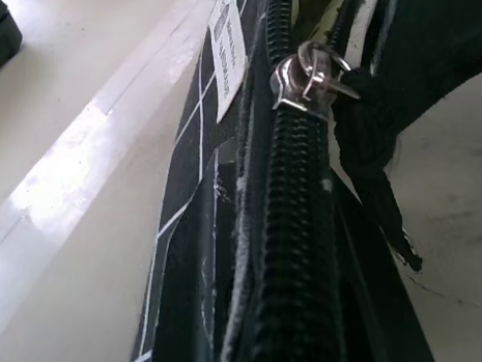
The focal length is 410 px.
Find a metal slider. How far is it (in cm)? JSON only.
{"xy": [306, 84], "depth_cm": 6.3}
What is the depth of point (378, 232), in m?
0.068
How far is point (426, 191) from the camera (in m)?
0.143
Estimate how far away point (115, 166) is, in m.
0.198
